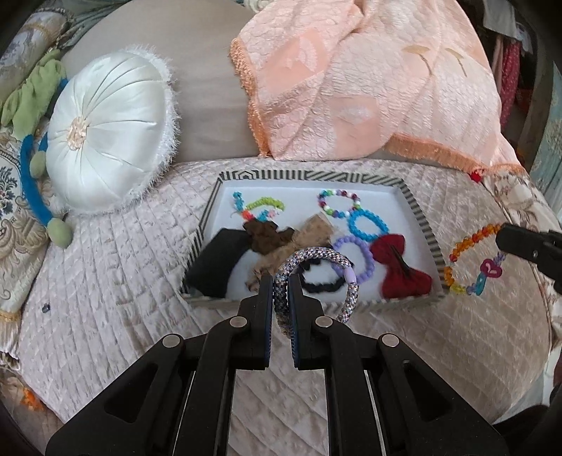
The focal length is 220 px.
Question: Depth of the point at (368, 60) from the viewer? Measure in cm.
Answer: roughly 32.2 cm

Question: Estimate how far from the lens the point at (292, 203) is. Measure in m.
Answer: roughly 0.351 m

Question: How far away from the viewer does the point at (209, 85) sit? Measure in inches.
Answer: roughly 14.8 in

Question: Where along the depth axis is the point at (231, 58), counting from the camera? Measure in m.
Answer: roughly 0.343 m

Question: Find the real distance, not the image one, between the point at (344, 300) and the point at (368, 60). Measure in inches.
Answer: roughly 18.1 in

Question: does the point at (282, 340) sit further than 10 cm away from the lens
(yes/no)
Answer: yes

